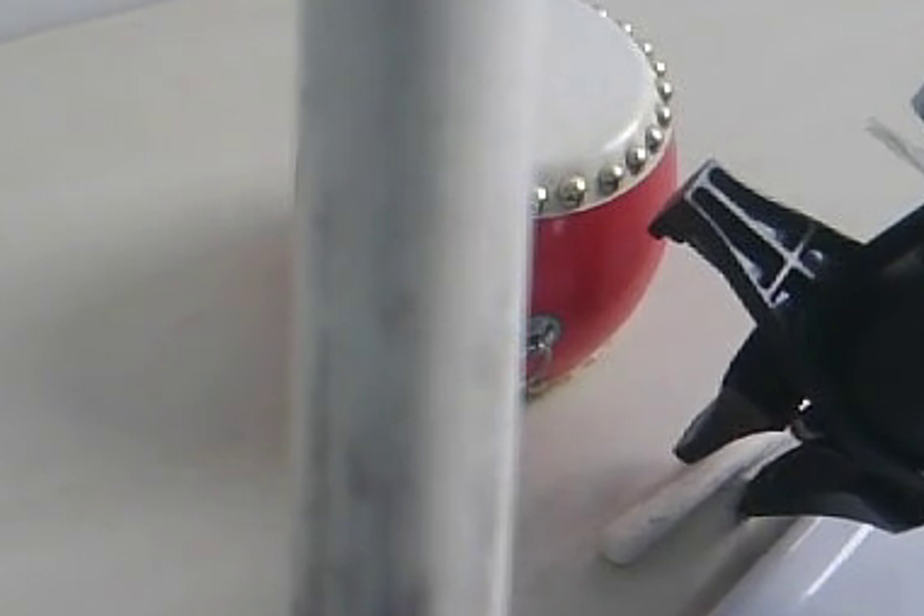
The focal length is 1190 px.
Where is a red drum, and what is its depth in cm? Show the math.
Location: (605, 103)
Edges: (594, 356), (613, 19)
Span in the image = sqrt((613 - 594)^2 + (356 - 19)^2) = 338 px
True span ≈ 11.4 cm
Depth = focal length * true span / span in the image = 1190 * 11.4 / 338 = 40.1 cm
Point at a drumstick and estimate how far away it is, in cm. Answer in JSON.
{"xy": [643, 522], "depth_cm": 41.2}
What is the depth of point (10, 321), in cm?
47.8
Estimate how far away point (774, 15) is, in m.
0.586
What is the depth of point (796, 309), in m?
0.322
